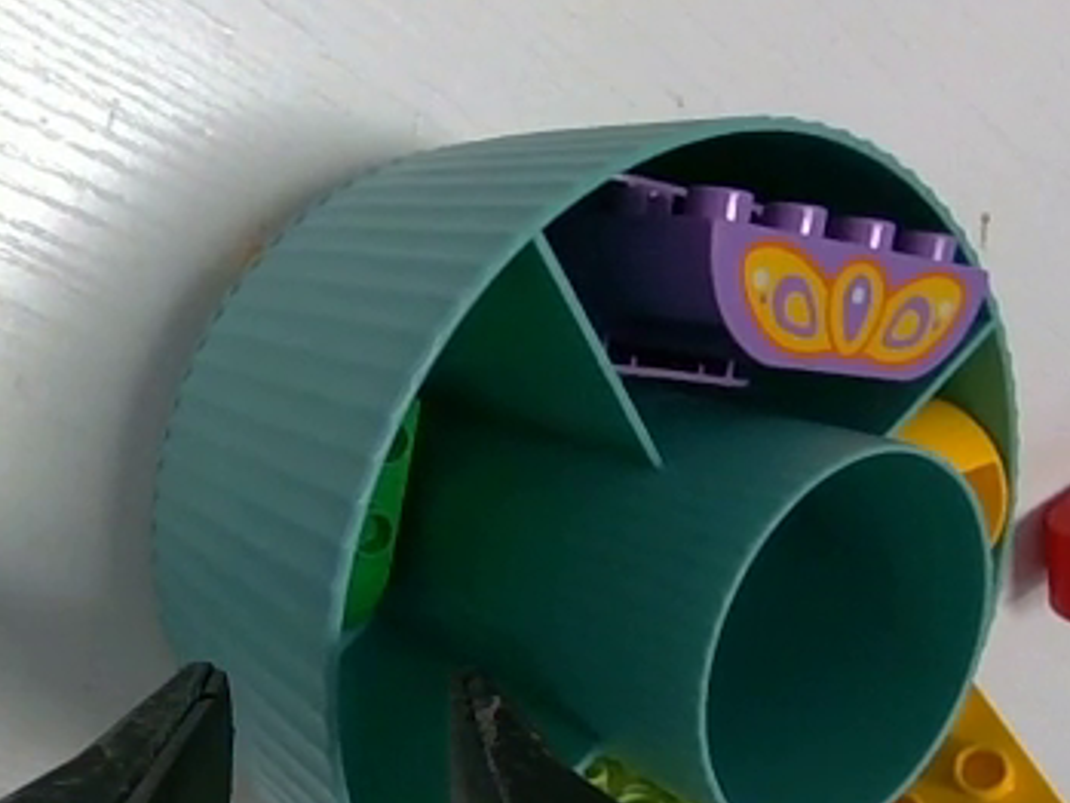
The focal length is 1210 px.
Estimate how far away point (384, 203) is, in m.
0.200
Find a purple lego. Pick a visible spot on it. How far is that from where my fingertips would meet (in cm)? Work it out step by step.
Where the fingertips would meet: at (335, 695), depth ~ 14.9 cm
Purple lego: at (813, 289), depth ~ 17.2 cm
Forward = object depth - fingertip depth = 17.2 - 14.9 = 2.3 cm
Right of the fingertips ~ 6.8 cm
Down from the fingertips ~ -5.5 cm
Straight-line distance = sqrt(forward**2 + right**2 + down**2) = sqrt(2.3**2 + 6.8**2 + (-5.5)**2) = 9.0 cm
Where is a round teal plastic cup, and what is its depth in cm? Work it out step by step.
Location: (758, 617)
Edge pixels: (408, 542), (970, 672)
Apparent span = sqrt((970 - 408)**2 + (672 - 542)**2) = 577 px
Actual span ~ 9.8 cm
Distance = focal length * actual span / apparent span = 1210 * 9.8 / 577 = 20.6 cm
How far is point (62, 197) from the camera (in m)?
0.217
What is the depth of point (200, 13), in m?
0.221
